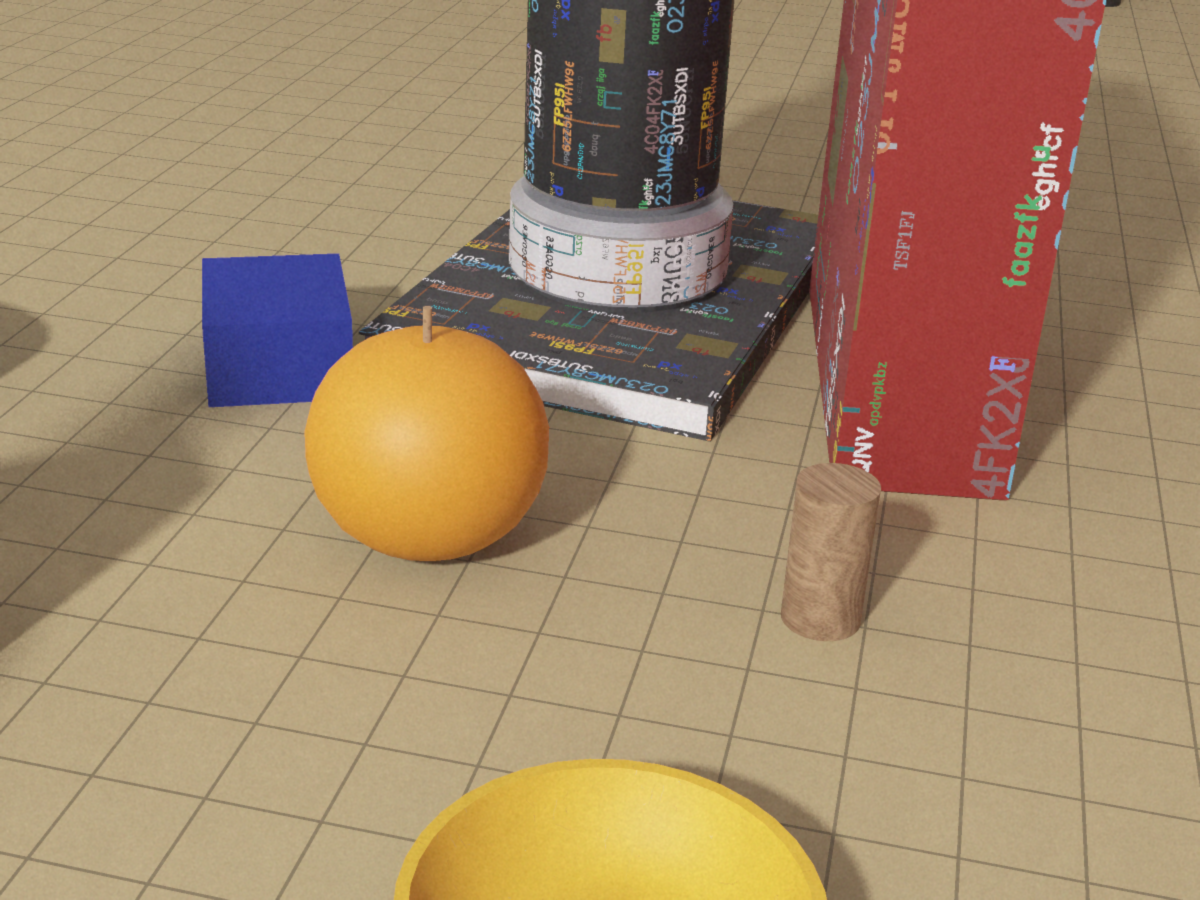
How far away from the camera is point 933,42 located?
0.450m

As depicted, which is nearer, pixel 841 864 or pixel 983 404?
pixel 841 864

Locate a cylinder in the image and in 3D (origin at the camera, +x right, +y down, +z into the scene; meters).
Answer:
(829,551), at (0.061, 0.027, 0.433)

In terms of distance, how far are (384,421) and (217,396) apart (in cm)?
13.4

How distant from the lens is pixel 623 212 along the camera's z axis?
58.4 centimetres

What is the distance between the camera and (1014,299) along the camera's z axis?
1.592 feet

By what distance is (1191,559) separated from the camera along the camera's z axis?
0.493 metres

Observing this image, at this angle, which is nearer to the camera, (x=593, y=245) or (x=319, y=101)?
(x=593, y=245)

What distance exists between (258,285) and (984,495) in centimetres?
25.7

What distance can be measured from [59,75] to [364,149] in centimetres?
20.2

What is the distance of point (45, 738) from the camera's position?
39.6 cm

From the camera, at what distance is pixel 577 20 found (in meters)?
0.555

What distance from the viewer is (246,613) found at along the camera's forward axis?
0.446 m

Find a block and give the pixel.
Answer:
[272,327]

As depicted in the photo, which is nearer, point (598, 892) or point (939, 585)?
point (598, 892)

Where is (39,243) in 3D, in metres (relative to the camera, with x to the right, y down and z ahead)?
(-0.231, -0.085, 0.668)

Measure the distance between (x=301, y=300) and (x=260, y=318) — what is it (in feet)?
0.064

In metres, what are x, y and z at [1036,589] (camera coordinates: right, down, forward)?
(0.128, 0.041, 0.475)

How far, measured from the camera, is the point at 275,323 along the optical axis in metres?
0.540
